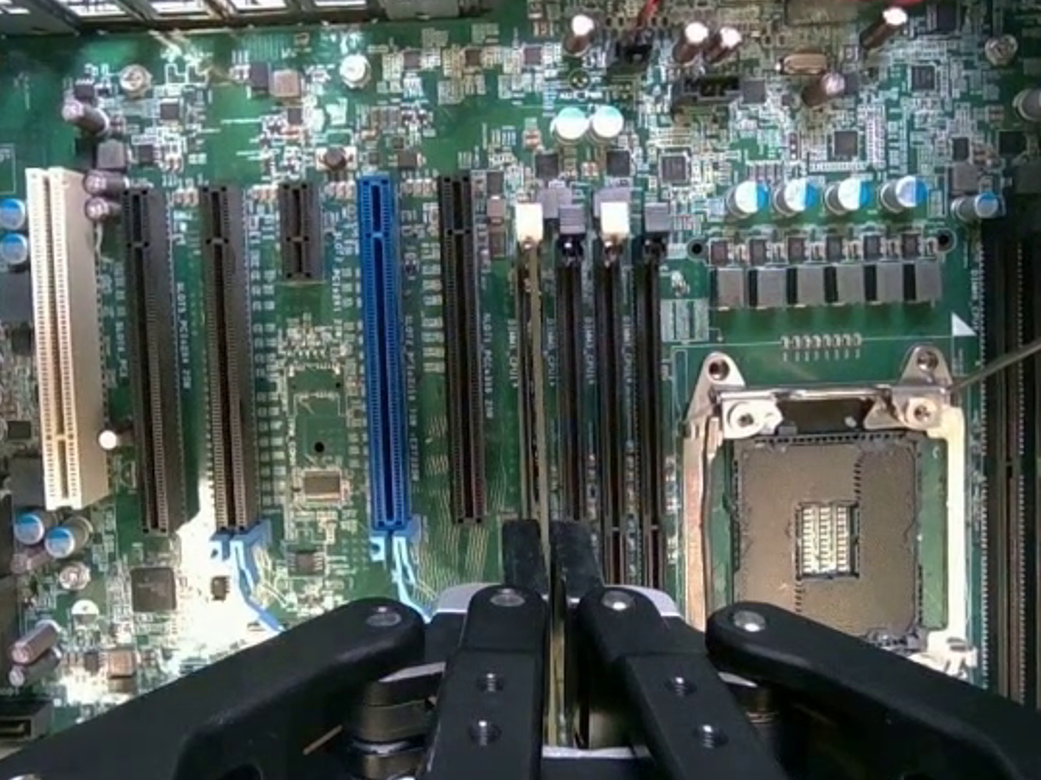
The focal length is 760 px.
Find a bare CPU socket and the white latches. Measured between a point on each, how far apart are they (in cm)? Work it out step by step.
Bare CPU socket: pixel (831, 526), depth ~ 20.5 cm
White latches: pixel (528, 221), depth ~ 18.5 cm
Offset in the image plane ~ 11.5 cm
Depth offset = 20.5 - 18.5 = 2.0 cm
Total distance = sqrt(offset in the image plane**2 + depth offset**2) = sqrt(11.5**2 + 2.0**2) = 11.7 cm
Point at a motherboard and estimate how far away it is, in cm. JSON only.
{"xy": [315, 437], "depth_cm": 20.6}
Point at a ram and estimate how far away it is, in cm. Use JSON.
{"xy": [537, 419], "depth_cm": 20.2}
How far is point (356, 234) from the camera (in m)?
0.203
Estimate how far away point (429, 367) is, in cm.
20.5
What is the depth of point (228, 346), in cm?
19.6
